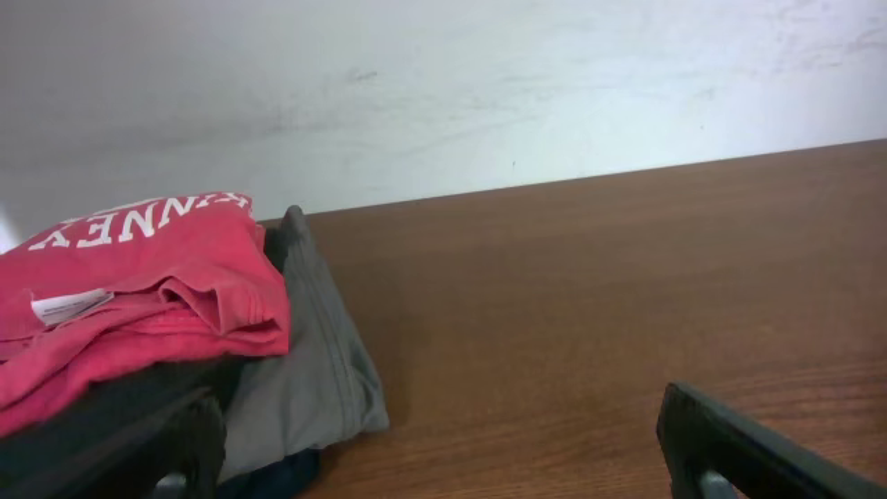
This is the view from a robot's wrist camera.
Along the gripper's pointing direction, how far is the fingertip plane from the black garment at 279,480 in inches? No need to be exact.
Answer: 4 inches
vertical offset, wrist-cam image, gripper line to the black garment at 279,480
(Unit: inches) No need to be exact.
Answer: Down: 6 inches
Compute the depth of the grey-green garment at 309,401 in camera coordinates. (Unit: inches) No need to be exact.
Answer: 10 inches
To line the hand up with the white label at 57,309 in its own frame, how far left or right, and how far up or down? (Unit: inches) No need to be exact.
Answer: Left: 8 inches and down: 2 inches
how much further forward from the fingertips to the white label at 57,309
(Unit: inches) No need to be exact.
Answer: 5 inches
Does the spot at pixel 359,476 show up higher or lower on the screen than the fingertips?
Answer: Lower
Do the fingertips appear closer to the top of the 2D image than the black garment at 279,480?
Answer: Yes
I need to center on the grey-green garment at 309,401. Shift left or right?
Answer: Left
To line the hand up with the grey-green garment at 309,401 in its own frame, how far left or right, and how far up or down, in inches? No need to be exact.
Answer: Left: 3 inches and down: 5 inches
